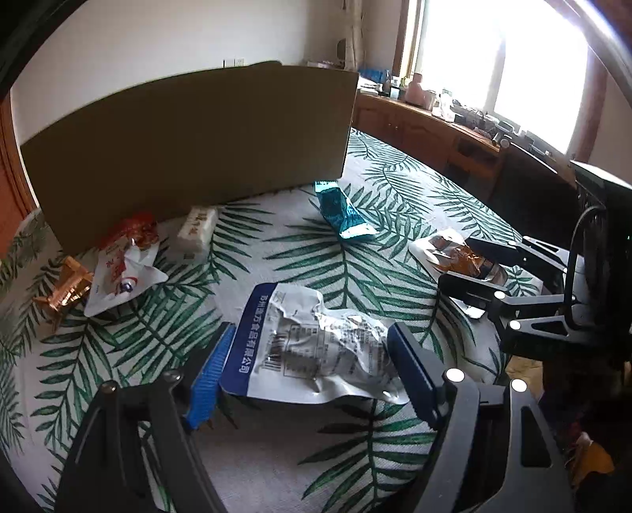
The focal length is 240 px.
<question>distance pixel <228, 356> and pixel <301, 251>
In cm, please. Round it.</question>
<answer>about 10cm</answer>
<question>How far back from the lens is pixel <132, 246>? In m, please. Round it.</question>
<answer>about 0.14m</answer>
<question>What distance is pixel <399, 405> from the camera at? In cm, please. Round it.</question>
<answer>about 10cm</answer>
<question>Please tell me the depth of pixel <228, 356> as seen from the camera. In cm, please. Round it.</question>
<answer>about 10cm</answer>
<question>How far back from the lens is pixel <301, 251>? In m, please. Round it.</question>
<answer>about 0.17m</answer>
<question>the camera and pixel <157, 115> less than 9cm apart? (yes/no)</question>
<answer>no</answer>
